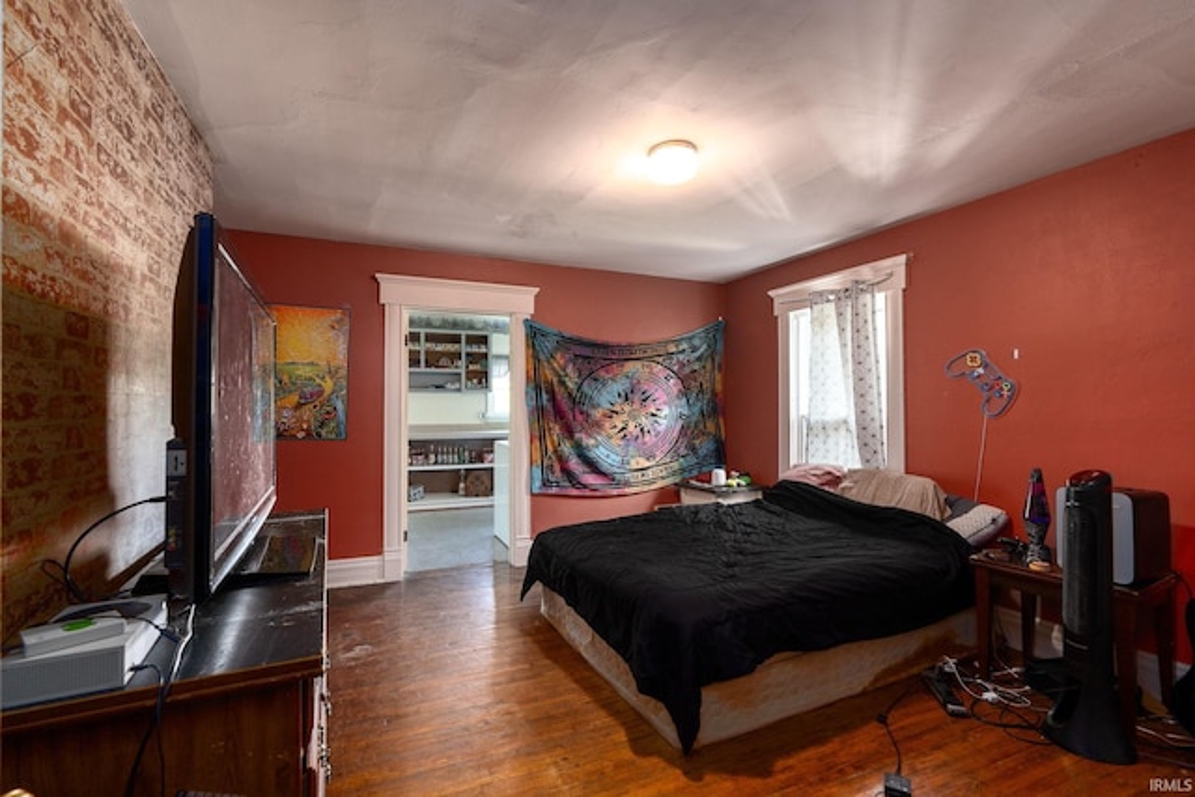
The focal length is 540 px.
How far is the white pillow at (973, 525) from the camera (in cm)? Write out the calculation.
Edges: (960, 536), (1004, 510)
Actual size ≈ 27.2 cm
Size in the image = √((1004 - 960)² + (536 - 510)²) = 51 px
Depth = focal length × actual size / size in the image = 540 × 27.2 / 51 = 288.0 cm
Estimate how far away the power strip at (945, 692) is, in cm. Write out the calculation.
Edges: (929, 669), (964, 717)
Actual size ≈ 25.9 cm
Size in the image = √((964 - 929)² + (717 - 669)²) = 59 px
Depth = focal length × actual size / size in the image = 540 × 25.9 / 59 = 237.1 cm
